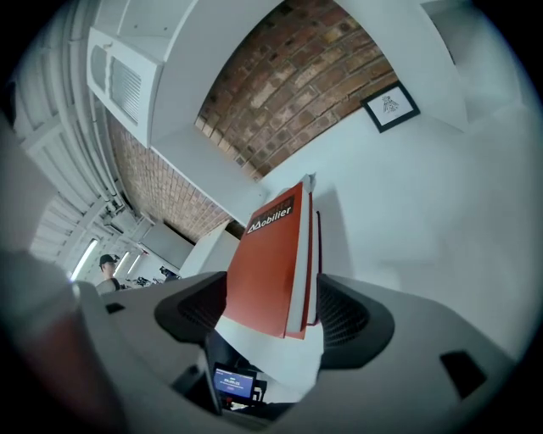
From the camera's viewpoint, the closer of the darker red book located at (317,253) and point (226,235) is the darker red book located at (317,253).
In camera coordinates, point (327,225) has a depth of 23.4 cm.
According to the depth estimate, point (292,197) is 23.3 cm from the camera.
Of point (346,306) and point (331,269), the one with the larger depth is point (331,269).
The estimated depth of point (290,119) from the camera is 42.7 cm.
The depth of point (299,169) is 47.2 cm.
